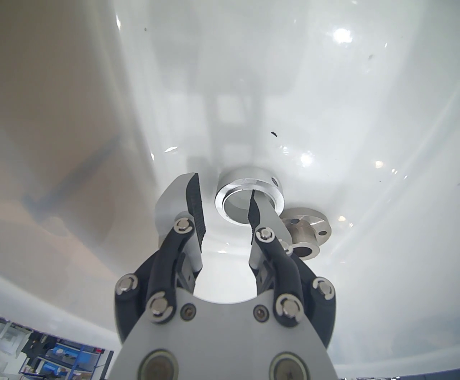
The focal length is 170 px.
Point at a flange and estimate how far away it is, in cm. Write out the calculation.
Position in the image: (235, 188)
Edges: (215, 206), (280, 183)
Size in pixels = sqrt((280 - 215)**2 + (206 - 183)**2) = 69 px
True size ~ 4.9 cm
Depth = focal length * true size / size in pixels = 170 * 4.9 / 69 = 12.1 cm
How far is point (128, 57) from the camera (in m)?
0.082
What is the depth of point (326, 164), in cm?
11.1
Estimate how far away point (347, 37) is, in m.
0.069
